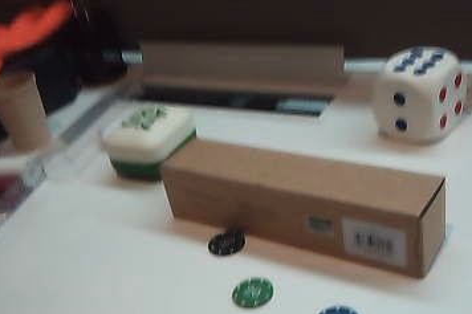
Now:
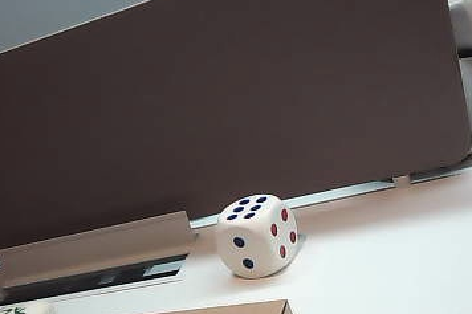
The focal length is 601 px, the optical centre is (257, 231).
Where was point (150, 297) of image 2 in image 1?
[290, 133]
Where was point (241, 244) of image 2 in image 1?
[401, 102]
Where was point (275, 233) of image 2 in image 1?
[442, 99]
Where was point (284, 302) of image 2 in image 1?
[441, 180]
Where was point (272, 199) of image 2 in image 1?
[449, 59]
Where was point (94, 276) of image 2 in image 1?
[233, 94]
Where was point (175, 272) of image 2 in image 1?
[318, 113]
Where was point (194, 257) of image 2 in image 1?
[341, 102]
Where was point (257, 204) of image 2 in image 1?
[431, 61]
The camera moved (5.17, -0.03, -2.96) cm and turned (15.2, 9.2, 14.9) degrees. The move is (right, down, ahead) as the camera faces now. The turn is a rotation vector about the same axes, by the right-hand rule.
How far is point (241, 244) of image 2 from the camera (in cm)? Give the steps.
In image 1: (401, 102)
Lens distortion: small
Without the rotation = (401, 102) rotated by (-15.2, -9.2, -14.9) degrees = (284, 244)
Parallax in x = 284 - 241 = 43 px
Pixels from centre = 284 - 257 = 27 px
Depth = (focal length · move right - pixels from centre · move ahead) / parallax = (601 · 5.17 - 27 · (-2.96)) / 43 = (3107.17 - (-79.92)) / 43 = 3187.09 / 43 = 74.1 cm
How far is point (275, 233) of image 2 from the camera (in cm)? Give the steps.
In image 1: (442, 99)
Lens distortion: small
Without the rotation = (442, 99) rotated by (-15.2, -9.2, -14.9) degrees = (320, 232)
Parallax in x = 320 - 275 = 45 px
Pixels from centre = 320 - 257 = 63 px
Depth = (focal length · move right - pixels from centre · move ahead) / parallax = (601 · 5.17 - 63 · (-2.96)) / 45 = (3107.17 - (-186.48)) / 45 = 3293.65 / 45 = 73.2 cm
